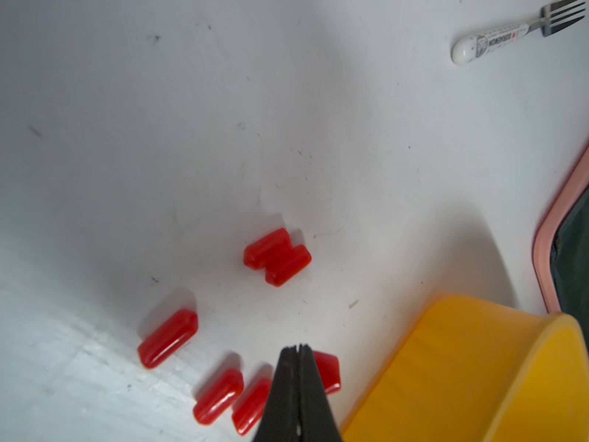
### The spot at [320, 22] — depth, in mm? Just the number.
124

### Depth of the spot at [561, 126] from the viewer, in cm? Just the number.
25

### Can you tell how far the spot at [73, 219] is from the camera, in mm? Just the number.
92

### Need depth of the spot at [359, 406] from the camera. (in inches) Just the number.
7

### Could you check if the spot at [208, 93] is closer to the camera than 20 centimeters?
yes

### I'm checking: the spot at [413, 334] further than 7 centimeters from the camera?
yes

